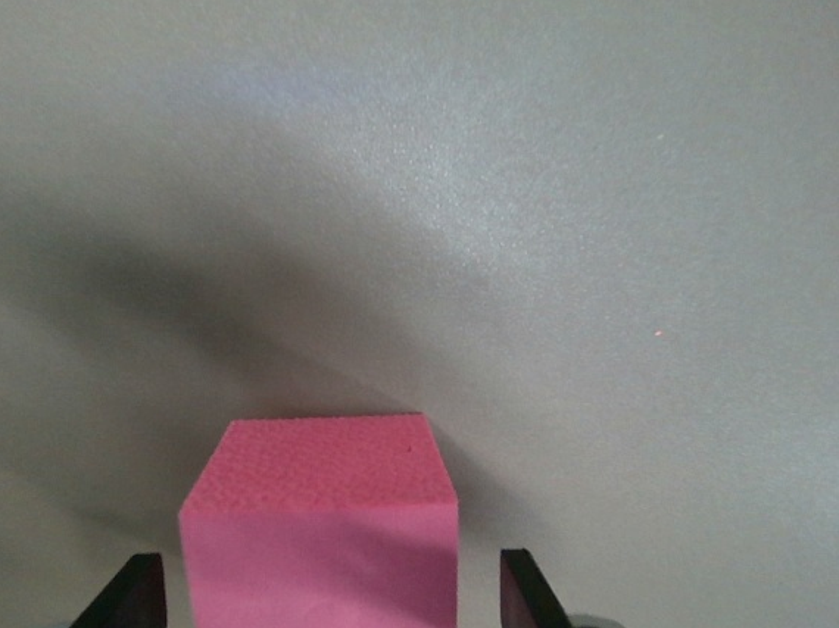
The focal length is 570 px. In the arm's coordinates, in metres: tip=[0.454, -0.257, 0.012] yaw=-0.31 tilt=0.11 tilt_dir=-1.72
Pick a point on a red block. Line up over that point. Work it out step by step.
Red block: at (323, 562)
Where the gripper would land: (333, 558)
Gap right in the picture ≈ -0.001 m
Gap up in the picture ≈ 0.025 m
Picture right, in the arm's axes = (cos(yaw), sin(yaw)) = (cos(-0.31), sin(-0.31)) = (0.952, -0.305)
Picture up, in the arm's axes = (-sin(yaw), cos(yaw)) = (0.305, 0.952)
Move = gap right × picture right + gap up × picture up = -0.001 × (0.952, -0.305) + 0.025 × (0.305, 0.952) = (0.007, 0.024) m
Target = tip + move = (0.454, -0.257) + (0.007, 0.024) = (0.461, -0.233) m
Length of the move = √(0.007² + 0.024²) = 0.025 m
Already lined up (within 0.02 m)? 0.025 ≥ 0.02, so no
